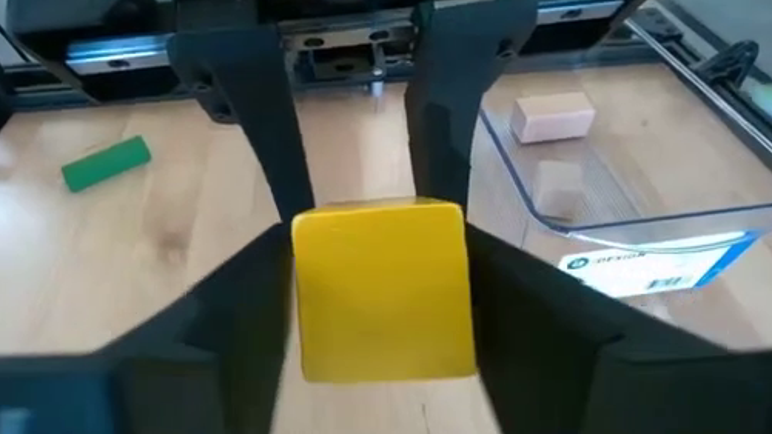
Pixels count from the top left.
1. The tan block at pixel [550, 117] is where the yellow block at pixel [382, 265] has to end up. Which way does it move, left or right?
Right.
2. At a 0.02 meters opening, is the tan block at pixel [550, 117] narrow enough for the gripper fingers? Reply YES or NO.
NO.
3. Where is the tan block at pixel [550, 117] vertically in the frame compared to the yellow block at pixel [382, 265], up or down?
Up.
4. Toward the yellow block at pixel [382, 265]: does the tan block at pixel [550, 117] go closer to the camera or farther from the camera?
Closer.
